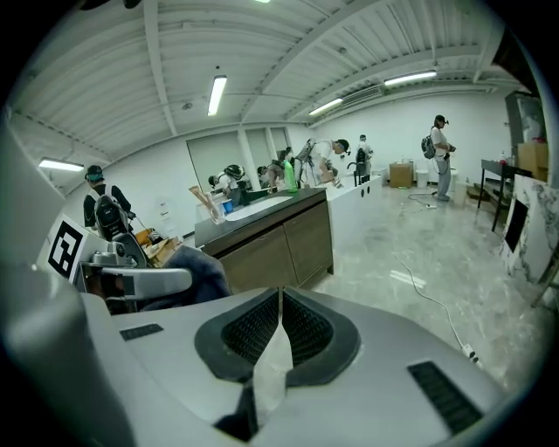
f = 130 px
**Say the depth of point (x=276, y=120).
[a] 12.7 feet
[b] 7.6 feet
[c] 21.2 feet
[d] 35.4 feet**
a

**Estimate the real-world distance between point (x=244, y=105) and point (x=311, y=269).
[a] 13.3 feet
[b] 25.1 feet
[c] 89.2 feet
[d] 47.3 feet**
a

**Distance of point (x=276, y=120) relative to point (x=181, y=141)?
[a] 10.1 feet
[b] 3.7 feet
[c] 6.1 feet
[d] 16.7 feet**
a

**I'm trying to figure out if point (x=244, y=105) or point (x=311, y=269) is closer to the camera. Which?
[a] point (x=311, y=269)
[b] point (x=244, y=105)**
a

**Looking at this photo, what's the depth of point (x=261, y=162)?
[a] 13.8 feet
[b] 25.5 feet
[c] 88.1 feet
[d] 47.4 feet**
a

